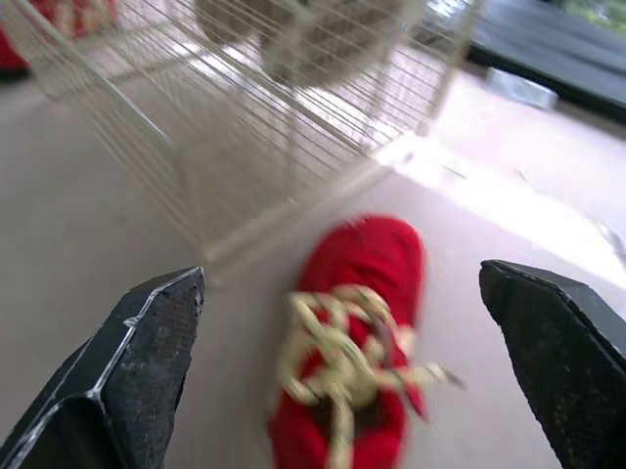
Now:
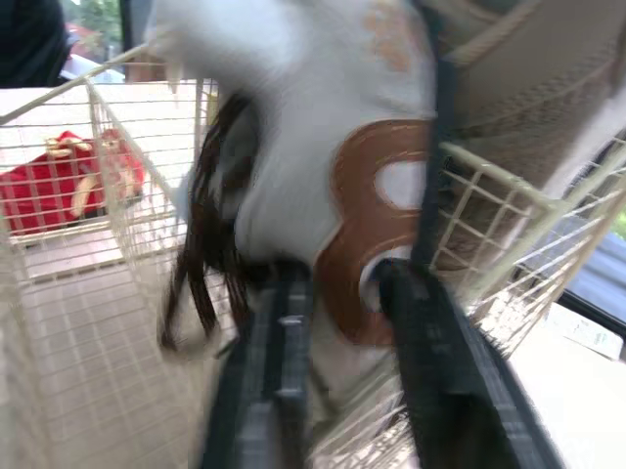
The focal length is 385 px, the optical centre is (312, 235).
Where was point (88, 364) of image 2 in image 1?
[133, 153]
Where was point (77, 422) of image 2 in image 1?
[140, 184]
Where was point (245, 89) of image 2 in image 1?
out of view
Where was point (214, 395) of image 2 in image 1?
on the gripper
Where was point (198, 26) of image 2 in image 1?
out of view
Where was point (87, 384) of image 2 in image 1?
[138, 164]
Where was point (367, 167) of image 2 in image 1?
out of view
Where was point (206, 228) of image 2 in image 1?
out of view
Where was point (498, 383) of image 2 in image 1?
on the gripper
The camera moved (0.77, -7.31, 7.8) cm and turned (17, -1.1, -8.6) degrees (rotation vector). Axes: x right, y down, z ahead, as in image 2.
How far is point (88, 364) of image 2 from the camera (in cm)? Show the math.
Match in image 1: (133, 153)
Lens distortion: small
Without the rotation = (133, 153) rotated by (-17, 1.1, 8.6) degrees = (152, 244)
Disparity in y = 244 - 364 = -120 px
Pixels from centre = 244 - 235 = 9 px
Depth = (focal length * move down - pixels from centre * move ahead) / disparity = (385 * (-7.31) - 9 * 7.8) / (-120) = (-2814.35 - 70.2) / (-120) = -2884.55 / (-120) = 24.0 cm
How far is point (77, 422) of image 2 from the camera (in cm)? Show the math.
Match in image 1: (140, 184)
Lens distortion: small
Without the rotation = (140, 184) rotated by (-17, 1.1, 8.6) degrees = (150, 274)
Disparity in y = 274 - 422 = -148 px
Pixels from centre = 274 - 235 = 39 px
Depth = (focal length * move down - pixels from centre * move ahead) / disparity = (385 * (-7.31) - 39 * 7.8) / (-148) = (-2814.35 - 304.2) / (-148) = -3118.55 / (-148) = 21.1 cm
